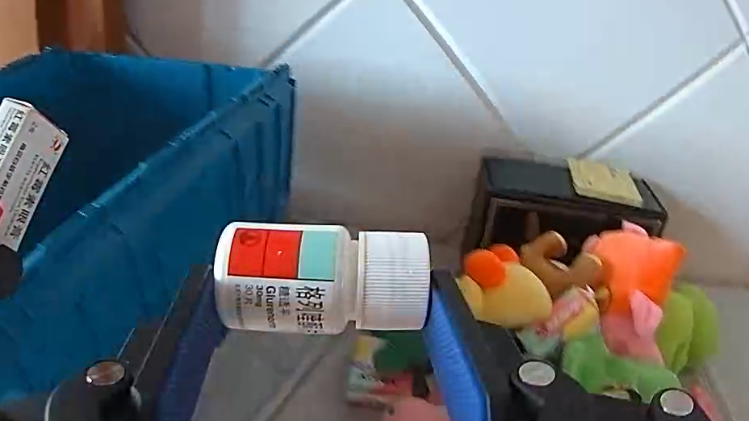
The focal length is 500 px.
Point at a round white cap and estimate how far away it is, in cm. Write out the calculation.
Location: (391, 259)
Endpoints: (360, 280), (429, 282)
Apparent size = √((429 − 360)² + (282 − 280)²) = 69 px
Real size ≈ 1.6 cm
Depth = focal length × real size ÷ apparent size = 500 × 1.6 ÷ 69 = 11.6 cm
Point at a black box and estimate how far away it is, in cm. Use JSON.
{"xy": [520, 197], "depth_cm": 61.6}
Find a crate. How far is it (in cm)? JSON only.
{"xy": [176, 149], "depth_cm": 40.3}
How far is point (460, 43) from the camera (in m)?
0.706
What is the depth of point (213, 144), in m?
0.443
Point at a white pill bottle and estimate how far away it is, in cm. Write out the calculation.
Location: (278, 277)
Endpoints: (214, 275), (429, 283)
Apparent size = √((429 − 214)² + (283 − 275)²) = 215 px
Real size ≈ 4.9 cm
Depth = focal length × real size ÷ apparent size = 500 × 4.9 ÷ 215 = 11.4 cm
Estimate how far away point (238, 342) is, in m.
0.599
